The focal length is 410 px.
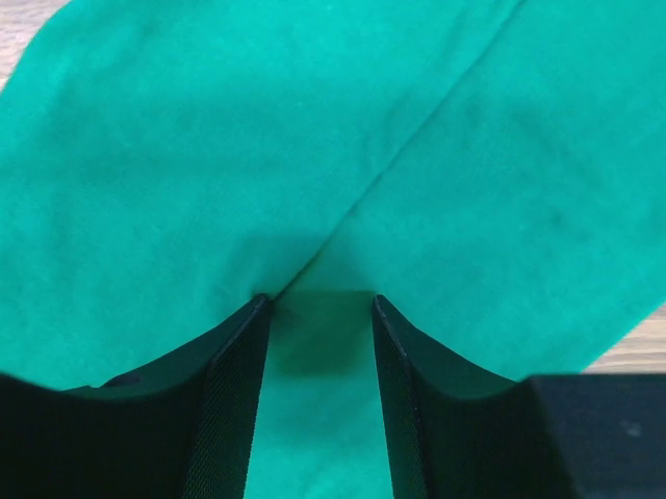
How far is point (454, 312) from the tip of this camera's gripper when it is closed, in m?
0.052

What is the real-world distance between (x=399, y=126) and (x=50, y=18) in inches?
4.51

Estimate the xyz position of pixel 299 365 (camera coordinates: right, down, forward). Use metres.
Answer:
(-0.014, 0.043, 0.158)

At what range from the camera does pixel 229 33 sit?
12.8 cm

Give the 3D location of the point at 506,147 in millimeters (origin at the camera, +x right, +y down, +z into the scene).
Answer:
(58, -37, 138)

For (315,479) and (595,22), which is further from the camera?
(315,479)

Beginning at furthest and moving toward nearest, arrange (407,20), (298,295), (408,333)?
(298,295) > (407,20) > (408,333)

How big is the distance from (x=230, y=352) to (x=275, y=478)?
0.100m

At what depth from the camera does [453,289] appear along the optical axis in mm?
152

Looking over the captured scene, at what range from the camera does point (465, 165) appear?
0.459 feet

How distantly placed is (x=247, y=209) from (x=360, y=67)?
61 millimetres

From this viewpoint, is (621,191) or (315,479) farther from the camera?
(315,479)

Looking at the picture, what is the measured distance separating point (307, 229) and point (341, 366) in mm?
56

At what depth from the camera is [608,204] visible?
14.4 centimetres

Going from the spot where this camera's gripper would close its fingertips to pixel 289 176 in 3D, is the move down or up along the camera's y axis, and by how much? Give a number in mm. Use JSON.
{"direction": "up", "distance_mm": 46}

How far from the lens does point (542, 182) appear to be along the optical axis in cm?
14.2

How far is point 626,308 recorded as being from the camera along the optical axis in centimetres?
15.5

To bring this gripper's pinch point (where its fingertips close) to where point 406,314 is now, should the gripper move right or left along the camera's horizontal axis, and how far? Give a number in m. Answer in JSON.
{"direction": "right", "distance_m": 0.033}

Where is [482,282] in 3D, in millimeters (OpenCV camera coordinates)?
(55, 10, 151)

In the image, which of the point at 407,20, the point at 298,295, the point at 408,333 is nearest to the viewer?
the point at 408,333

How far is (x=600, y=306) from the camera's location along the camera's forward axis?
15.5 centimetres

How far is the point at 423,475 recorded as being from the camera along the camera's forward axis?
0.068 metres

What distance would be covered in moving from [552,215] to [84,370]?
7.30 inches

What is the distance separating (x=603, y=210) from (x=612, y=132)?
27 mm

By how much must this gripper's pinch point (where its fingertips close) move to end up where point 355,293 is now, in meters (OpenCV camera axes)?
(0.014, -0.004, 0.002)

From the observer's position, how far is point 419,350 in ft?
0.302
